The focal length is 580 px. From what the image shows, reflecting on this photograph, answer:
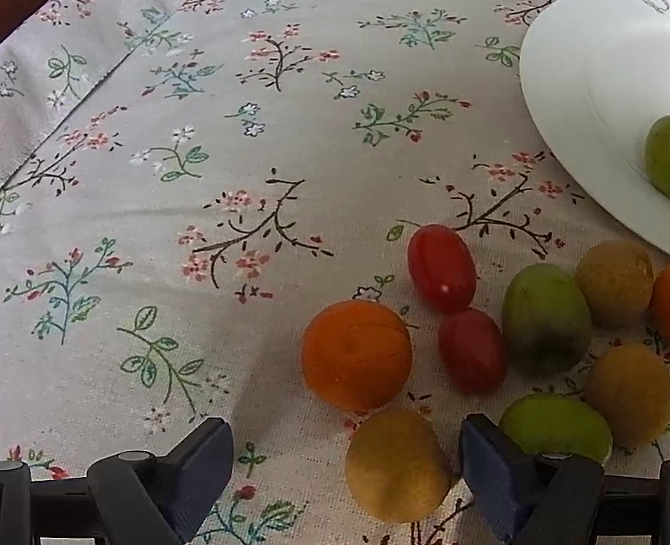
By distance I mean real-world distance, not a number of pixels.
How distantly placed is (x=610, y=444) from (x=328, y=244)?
0.116 meters

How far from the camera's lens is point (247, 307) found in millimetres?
195

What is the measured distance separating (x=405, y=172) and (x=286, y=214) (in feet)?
0.161

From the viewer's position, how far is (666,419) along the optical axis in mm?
142

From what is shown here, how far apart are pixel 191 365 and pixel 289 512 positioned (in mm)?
58

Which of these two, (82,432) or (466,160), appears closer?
(82,432)

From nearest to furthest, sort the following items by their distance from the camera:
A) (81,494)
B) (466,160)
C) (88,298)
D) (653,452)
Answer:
(81,494) < (653,452) < (88,298) < (466,160)

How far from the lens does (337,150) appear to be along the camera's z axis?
234mm

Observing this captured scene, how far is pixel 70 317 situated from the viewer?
199 mm

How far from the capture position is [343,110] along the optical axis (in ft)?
0.826

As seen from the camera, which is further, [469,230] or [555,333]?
[469,230]

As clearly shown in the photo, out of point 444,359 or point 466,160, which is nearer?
point 444,359

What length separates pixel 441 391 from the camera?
6.74 inches

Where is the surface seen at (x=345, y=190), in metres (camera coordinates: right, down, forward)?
(0.004, -0.031, 0.220)

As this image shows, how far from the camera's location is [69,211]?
0.758 feet

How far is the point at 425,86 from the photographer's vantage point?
0.851 feet

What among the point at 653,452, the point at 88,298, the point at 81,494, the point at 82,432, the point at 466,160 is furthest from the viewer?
the point at 466,160

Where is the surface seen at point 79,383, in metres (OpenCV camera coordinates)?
(-0.087, 0.037, 0.183)

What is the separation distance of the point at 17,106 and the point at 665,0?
34.8 cm

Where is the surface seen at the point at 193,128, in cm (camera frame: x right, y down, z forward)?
(-6.3, -6.5, 25.2)

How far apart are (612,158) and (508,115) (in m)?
0.053

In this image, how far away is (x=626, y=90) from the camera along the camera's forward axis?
9.40 inches
